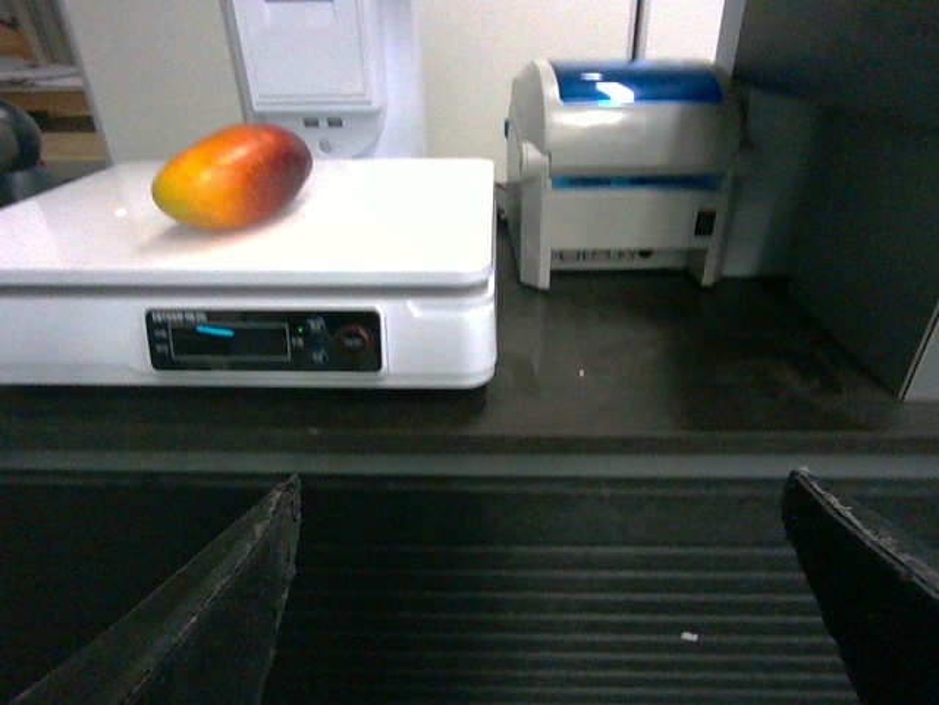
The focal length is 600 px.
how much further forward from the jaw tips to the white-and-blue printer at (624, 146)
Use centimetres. About 39.5 centimetres.
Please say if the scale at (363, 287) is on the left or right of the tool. Should be left.
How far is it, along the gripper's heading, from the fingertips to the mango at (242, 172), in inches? 11.0 inches more.
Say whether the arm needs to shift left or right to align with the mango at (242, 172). Left for the mango at (242, 172).
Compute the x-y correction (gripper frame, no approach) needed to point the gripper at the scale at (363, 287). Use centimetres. It's 7.5 centimetres to the left and 5.3 centimetres down.
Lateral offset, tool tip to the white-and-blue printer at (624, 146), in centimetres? Just about 9.4 centimetres to the right.
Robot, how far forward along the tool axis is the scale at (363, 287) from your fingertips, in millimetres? About 221 millimetres.
